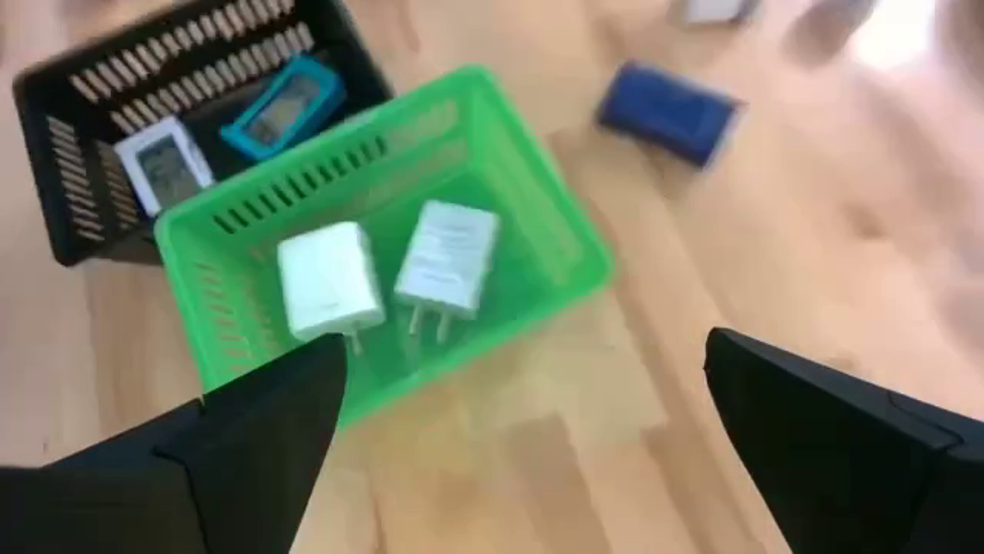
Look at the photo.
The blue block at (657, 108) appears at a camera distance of 24.8 centimetres.
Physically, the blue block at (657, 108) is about 5.9 centimetres in length.
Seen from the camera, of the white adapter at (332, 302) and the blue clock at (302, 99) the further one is the blue clock.
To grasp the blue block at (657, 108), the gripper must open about 3.5 centimetres.
